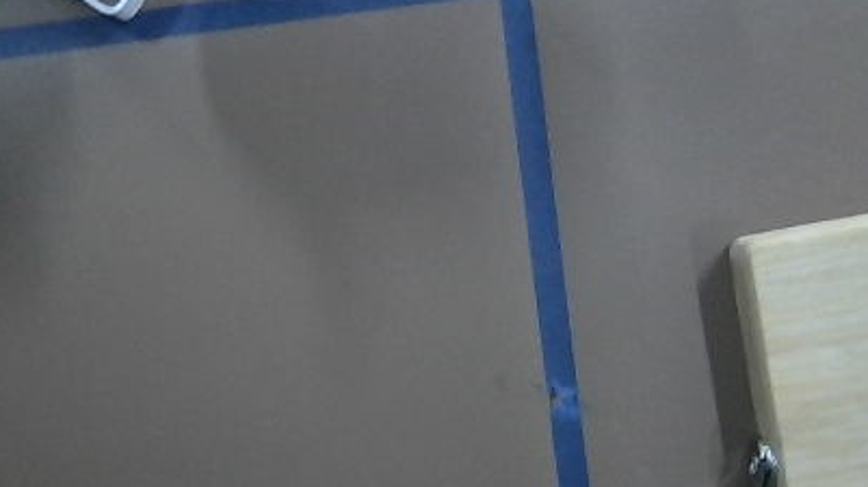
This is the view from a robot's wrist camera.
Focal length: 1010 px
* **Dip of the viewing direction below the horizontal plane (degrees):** 87 degrees
